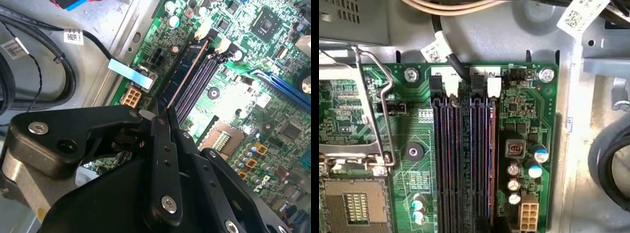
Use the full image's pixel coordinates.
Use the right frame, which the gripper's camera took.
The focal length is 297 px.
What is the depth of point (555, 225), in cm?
19.8
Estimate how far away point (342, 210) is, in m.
0.18
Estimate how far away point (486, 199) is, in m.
0.17
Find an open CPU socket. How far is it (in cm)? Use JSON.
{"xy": [354, 207], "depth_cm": 18.2}
